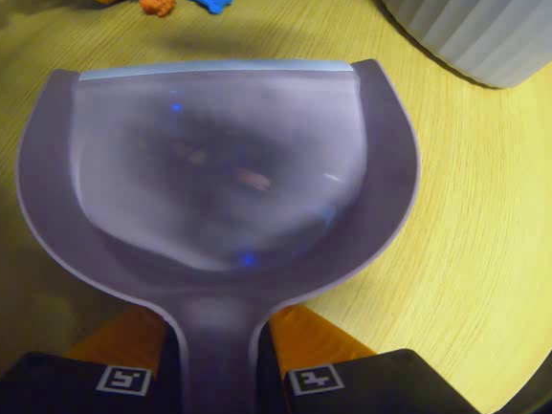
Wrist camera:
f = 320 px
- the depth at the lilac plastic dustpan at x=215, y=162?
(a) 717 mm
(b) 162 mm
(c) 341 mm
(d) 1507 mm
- b
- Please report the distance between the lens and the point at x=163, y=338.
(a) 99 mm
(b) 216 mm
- a
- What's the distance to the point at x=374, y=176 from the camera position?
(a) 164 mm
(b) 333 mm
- a
